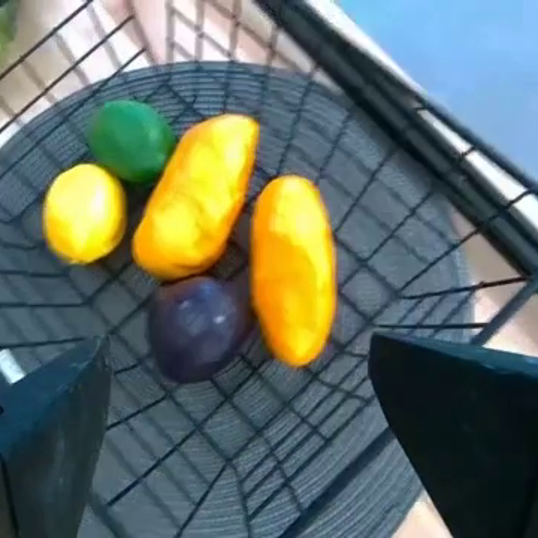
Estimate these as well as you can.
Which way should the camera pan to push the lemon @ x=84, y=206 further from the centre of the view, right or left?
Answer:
Right.
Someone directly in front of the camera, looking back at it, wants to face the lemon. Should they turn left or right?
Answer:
Right.
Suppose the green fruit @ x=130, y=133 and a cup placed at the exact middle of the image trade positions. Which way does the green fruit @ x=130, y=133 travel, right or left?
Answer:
Right.
